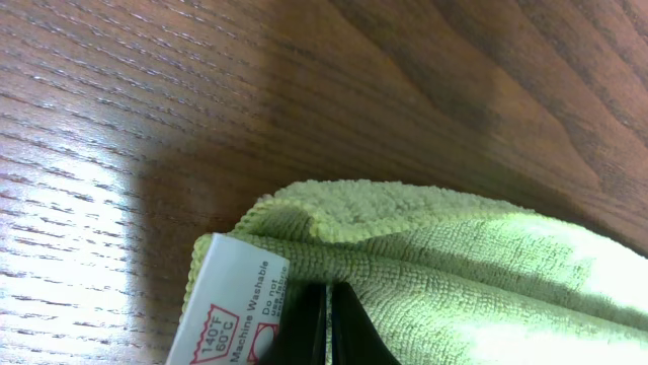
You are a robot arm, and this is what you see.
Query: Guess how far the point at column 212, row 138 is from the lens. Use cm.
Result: 7.9
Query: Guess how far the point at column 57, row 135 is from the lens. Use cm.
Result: 6.9
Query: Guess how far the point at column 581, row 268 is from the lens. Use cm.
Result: 13.0
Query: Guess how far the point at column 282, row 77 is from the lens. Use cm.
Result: 8.0
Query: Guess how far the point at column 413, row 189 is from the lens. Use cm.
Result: 9.7
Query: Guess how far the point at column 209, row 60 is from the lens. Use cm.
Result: 7.4
